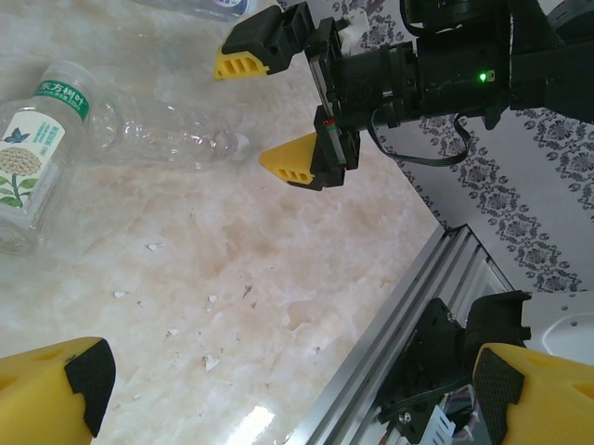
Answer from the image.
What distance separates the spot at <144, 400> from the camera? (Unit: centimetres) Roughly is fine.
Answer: About 28 centimetres.
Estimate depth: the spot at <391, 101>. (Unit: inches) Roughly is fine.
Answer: About 10 inches.
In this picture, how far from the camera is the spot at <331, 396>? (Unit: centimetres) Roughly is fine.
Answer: About 38 centimetres.
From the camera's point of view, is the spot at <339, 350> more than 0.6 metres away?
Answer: No.
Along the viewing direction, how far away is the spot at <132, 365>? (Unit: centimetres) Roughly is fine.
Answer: About 28 centimetres.
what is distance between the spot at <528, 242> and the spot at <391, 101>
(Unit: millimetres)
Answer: About 523 millimetres.
